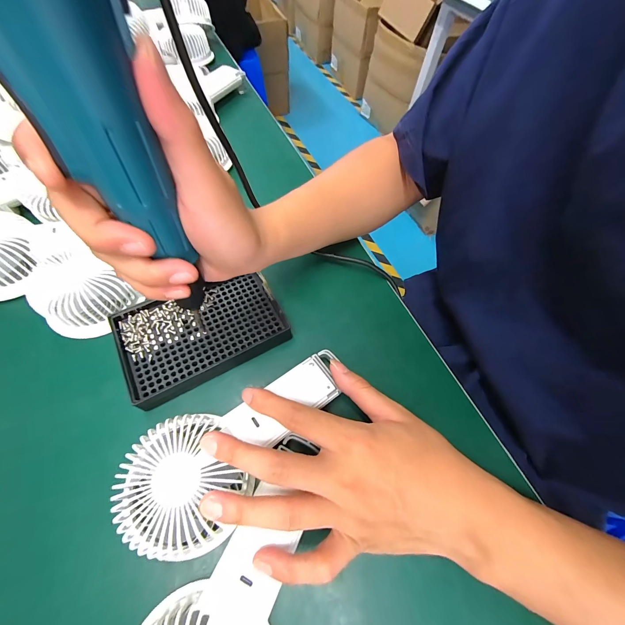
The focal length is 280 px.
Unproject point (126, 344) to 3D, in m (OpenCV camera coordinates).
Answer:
(-0.163, 0.028, 0.245)

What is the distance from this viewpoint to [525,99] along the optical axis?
199 mm

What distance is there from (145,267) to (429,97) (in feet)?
0.912

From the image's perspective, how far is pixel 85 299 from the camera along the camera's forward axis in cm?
24.3

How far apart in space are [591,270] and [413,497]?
208 mm

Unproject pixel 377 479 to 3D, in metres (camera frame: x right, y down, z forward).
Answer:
(0.039, 0.100, 0.167)

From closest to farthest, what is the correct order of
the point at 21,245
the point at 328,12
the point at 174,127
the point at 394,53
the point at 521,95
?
1. the point at 174,127
2. the point at 521,95
3. the point at 21,245
4. the point at 394,53
5. the point at 328,12

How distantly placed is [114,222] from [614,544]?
33.2 cm

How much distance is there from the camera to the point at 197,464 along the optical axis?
0.182 metres

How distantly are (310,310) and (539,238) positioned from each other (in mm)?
205

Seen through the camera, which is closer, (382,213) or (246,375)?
(246,375)

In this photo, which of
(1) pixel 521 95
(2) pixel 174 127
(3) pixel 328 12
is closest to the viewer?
(2) pixel 174 127

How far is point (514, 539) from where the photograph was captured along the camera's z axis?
157 millimetres

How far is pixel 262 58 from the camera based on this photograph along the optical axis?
1.375 m

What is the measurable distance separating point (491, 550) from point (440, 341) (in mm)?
212

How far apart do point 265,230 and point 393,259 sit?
0.438 m

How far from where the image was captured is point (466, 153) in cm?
24.3

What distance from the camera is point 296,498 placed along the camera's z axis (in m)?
0.169

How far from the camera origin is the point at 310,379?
0.751ft

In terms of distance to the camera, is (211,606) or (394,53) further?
(394,53)

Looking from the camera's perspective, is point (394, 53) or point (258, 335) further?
point (394, 53)

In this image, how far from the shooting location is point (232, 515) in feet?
0.530

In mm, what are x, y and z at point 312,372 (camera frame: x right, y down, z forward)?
(0, 49, 231)
